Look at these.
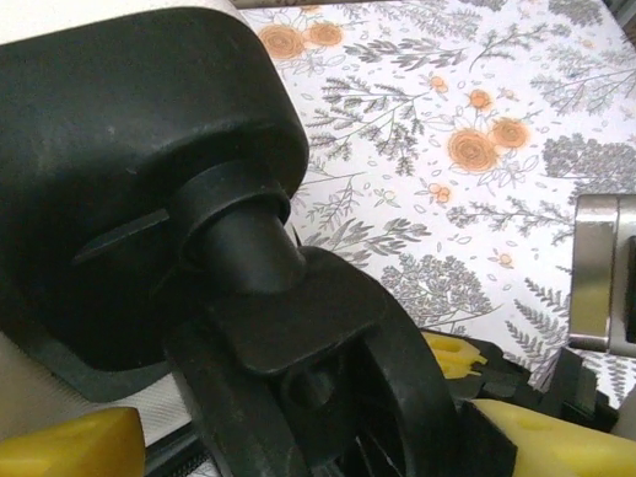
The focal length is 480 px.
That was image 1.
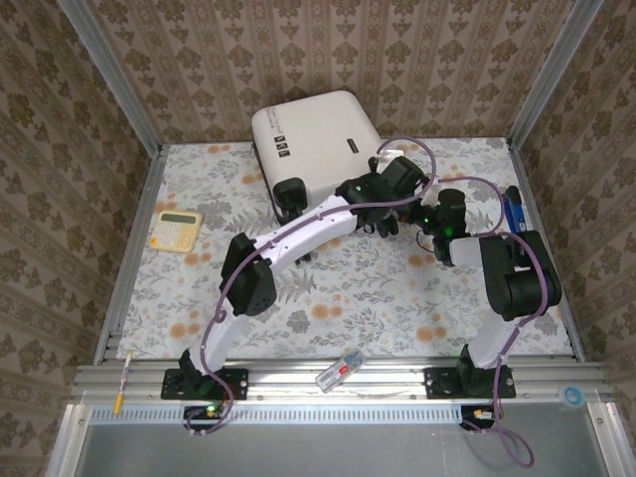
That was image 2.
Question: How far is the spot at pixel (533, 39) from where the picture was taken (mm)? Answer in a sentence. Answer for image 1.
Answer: The distance between the camera and the spot at pixel (533, 39) comes out to 457 millimetres.

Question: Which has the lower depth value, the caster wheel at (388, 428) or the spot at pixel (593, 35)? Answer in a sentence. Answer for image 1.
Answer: Of the caster wheel at (388, 428) and the spot at pixel (593, 35), the shallower in depth is the caster wheel at (388, 428).

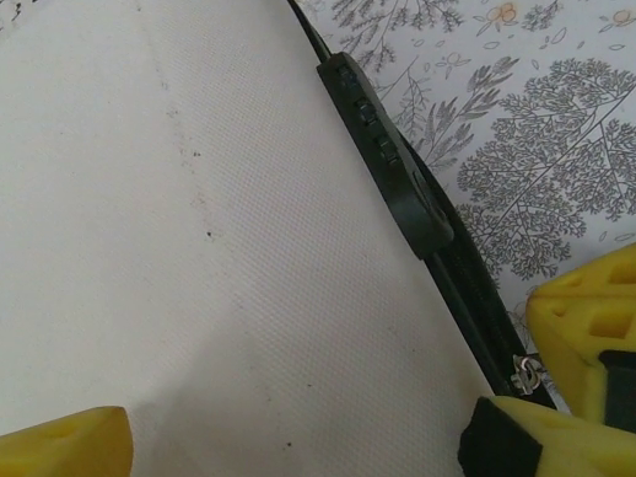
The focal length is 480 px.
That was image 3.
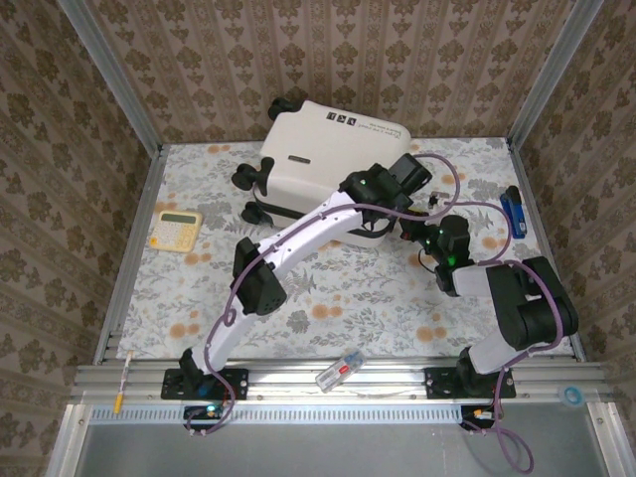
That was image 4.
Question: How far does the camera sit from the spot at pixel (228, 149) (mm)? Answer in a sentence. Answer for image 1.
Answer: The estimated depth of the spot at pixel (228, 149) from the camera is 86 millimetres.

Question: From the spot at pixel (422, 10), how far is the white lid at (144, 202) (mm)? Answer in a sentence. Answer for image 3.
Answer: The estimated distance from the white lid at (144, 202) to the spot at pixel (422, 10) is 295 millimetres.

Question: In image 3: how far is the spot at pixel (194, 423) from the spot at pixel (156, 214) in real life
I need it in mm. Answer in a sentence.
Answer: Between the spot at pixel (156, 214) and the spot at pixel (194, 423), the distance is 52 millimetres.

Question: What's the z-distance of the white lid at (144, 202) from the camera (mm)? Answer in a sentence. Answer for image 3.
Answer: As far as I can tell, the white lid at (144, 202) is 123 millimetres from the camera.

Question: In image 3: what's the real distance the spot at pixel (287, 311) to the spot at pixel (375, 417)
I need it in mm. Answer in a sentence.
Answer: In the real scene, the spot at pixel (287, 311) and the spot at pixel (375, 417) are separated by 28 millimetres, point to point.

